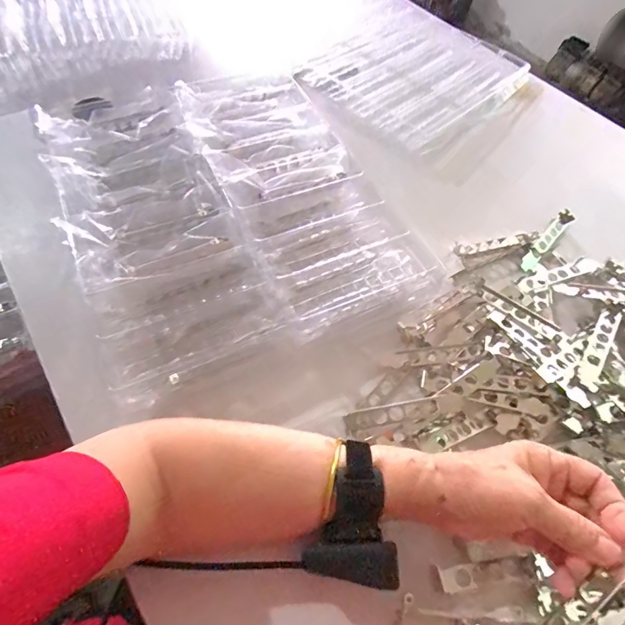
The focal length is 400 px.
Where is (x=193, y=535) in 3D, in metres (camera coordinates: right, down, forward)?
(-0.091, 0.170, 0.306)

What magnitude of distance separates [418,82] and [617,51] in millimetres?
2161

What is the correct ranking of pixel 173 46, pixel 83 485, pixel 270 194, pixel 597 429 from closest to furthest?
pixel 83 485
pixel 597 429
pixel 270 194
pixel 173 46

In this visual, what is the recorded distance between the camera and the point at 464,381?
0.403 meters

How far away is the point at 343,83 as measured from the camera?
68.2 centimetres

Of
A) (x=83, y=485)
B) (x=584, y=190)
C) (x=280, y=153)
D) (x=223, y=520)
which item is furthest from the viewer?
(x=584, y=190)

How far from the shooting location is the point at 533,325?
447 millimetres

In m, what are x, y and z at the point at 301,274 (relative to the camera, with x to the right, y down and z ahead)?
(-0.012, -0.041, 0.434)

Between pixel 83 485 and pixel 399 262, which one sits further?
pixel 399 262

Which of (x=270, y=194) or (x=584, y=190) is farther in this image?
(x=584, y=190)

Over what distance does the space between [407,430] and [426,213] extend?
0.318 metres

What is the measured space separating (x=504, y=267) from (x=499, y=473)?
302 mm

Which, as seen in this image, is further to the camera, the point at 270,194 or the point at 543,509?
the point at 270,194

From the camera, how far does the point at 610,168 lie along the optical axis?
0.629 m

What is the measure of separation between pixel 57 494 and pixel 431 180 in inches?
22.59

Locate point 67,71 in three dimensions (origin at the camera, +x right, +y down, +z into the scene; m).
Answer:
(-0.443, -0.437, 0.727)

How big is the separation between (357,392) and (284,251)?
0.173 meters

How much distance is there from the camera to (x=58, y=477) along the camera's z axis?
0.250 meters

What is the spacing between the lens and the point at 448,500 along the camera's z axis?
28.9 centimetres

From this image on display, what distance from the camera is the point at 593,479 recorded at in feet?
0.966

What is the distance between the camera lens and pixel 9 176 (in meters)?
0.708

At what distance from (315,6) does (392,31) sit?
50.3 centimetres

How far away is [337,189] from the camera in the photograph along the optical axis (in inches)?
19.90
